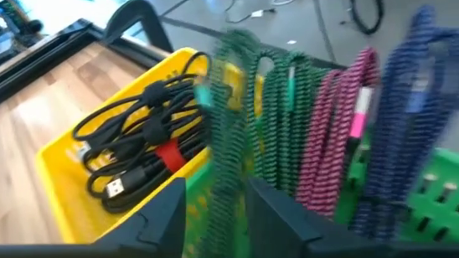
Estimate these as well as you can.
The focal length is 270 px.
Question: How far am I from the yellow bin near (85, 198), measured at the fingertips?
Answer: It measures 13.2 cm.

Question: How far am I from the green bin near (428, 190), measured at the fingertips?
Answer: It measures 9.9 cm.

